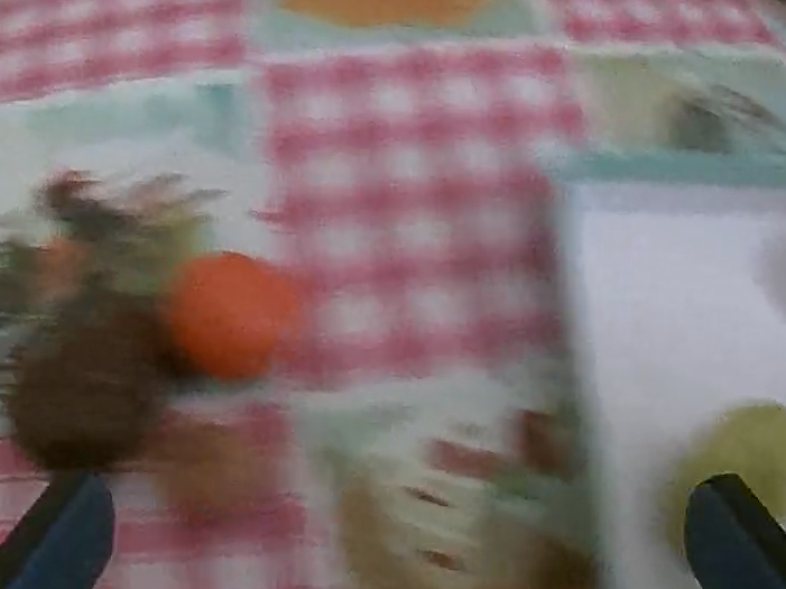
Moving the orange fruit near column 234, row 311 the greatest distance sideways to touch a side border, which border, right or left, would it touch? Answer: right
Listing them right to left as the camera sees them, which should I name first, the orange fruit near column 234, row 311 or the green fruit near column 758, row 442? Answer: the green fruit
Suppose the wrist-camera picture is spun 180 degrees. Of the green fruit near column 758, row 442 or the orange fruit near column 234, row 311, which ends up closer to the image's bottom? Answer: the orange fruit
If the gripper is at the image centre, which way, right or left, must it move in the image to reach the green fruit near column 758, row 442? Answer: right
